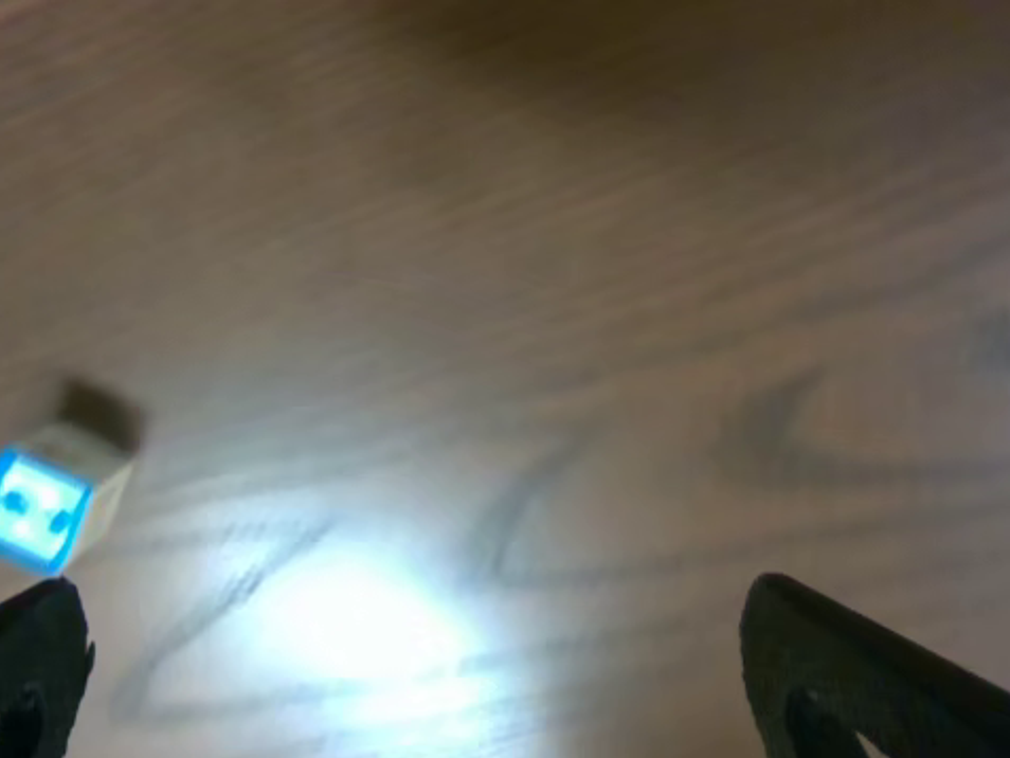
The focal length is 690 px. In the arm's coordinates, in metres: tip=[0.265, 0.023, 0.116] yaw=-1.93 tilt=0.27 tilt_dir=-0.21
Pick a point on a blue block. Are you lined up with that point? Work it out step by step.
Blue block: at (37, 496)
Going straight down, the gripper lands at: (423, 425)
Error right in the image ~ -0.111 m
Error up in the image ~ -0.016 m
Image right, in the arm's axes = (cos(yaw), sin(yaw)) = (cos(-1.93), sin(-1.93)) = (-0.352, -0.936)
Image up, in the arm's axes = (-sin(yaw), cos(yaw)) = (0.936, -0.352)
Move = error right * image right + error up * image up = -0.111 * (-0.352, -0.936) + (-0.016) * (0.936, -0.352) = (0.024, 0.110) m
New position = tip + move = (0.265, 0.023) + (0.024, 0.110) = (0.289, 0.133) m
Distance to move = sqrt(0.024**2 + 0.110**2) = 0.113 m
Lined up (within 0.02 m)? 0.113 >= 0.02, so no
